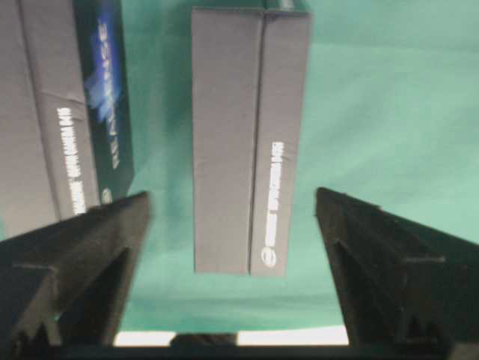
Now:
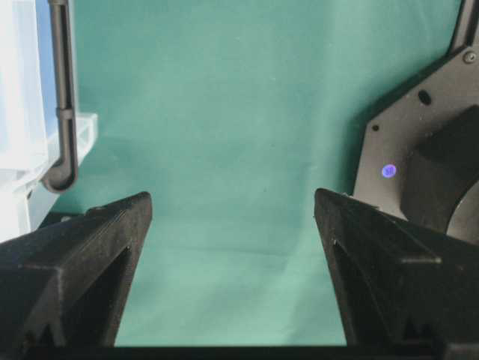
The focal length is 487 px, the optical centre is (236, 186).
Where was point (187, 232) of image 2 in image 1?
[434, 20]
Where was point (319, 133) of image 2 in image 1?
out of view
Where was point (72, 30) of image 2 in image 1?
out of view
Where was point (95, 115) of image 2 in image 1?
out of view
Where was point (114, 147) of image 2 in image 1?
out of view
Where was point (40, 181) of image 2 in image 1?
out of view
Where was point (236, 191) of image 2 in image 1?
out of view
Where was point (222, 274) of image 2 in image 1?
[469, 90]
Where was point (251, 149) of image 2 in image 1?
out of view
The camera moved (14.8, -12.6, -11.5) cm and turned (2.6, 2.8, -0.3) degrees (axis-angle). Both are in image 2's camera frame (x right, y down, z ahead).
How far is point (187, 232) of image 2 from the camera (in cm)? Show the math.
In image 1: (434, 20)
Lens distortion: small
Corrected for the turn = (434, 20) rotated by (-2.6, -2.8, 0.3) degrees = (405, 48)
Parallax in x = 405 − 187 = 218 px
Pixels from centre = 405 − 236 = 169 px
Depth = (focal length × move right − pixels from centre × move ahead) / parallax = (487 × 14.8 − 169 × (-11.5)) / 218 = (7207.6 − (-1943.5)) / 218 = 9151.1 / 218 = 42.0 cm
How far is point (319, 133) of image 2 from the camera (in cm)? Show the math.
In image 1: out of view, so can't triangulate
Estimated depth ≈ 38.2 cm
